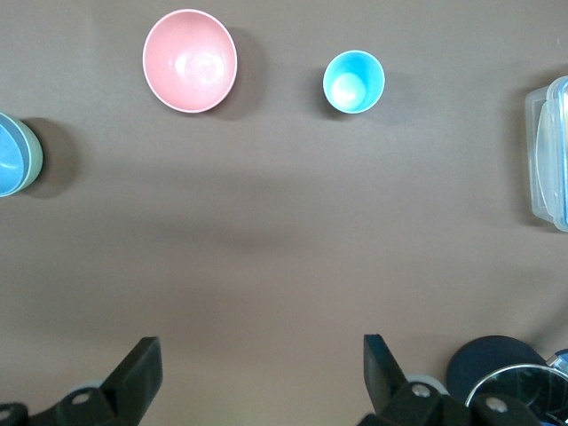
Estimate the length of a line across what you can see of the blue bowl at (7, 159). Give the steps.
Real size ≈ 10.5 cm
Opposite edges: (21, 122), (21, 189)
Apparent size = 189 − 122 = 67 px
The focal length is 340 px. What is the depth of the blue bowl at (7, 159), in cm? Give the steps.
Distance from the camera = focal length × real size / apparent size = 340 × 10.5 / 67 = 53.3 cm
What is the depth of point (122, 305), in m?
0.626
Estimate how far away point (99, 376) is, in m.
0.669
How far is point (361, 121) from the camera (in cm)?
51.8
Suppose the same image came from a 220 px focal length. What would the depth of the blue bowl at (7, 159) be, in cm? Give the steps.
Distance from the camera = focal length × real size / apparent size = 220 × 10.5 / 67 = 34.5 cm
